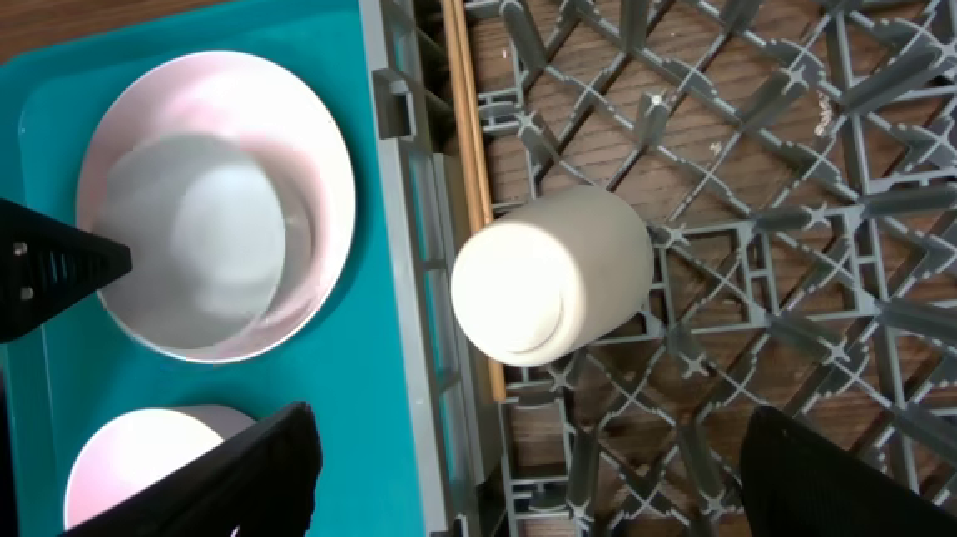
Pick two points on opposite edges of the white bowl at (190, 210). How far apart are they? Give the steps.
Actual size ~ 13.2 cm
Edge pixels: (189, 137), (189, 358)
Apparent size = 358 - 137 = 221 px
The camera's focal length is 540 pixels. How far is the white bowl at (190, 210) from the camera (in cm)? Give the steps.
Distance from the camera = focal length * actual size / apparent size = 540 * 13.2 / 221 = 32.3 cm
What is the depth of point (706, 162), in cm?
29.1
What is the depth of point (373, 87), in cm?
22.1
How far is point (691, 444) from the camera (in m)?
0.25
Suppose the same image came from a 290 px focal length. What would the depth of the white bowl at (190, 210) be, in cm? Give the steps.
Distance from the camera = focal length * actual size / apparent size = 290 * 13.2 / 221 = 17.3 cm
